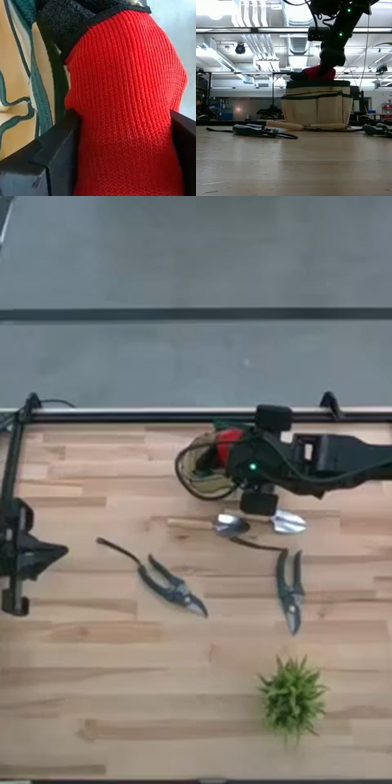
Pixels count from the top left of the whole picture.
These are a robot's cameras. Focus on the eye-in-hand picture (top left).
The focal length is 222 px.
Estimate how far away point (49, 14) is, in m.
0.11
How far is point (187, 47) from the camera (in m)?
2.23
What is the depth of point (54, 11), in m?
0.11
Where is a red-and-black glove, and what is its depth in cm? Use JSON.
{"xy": [121, 92], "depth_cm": 8.9}
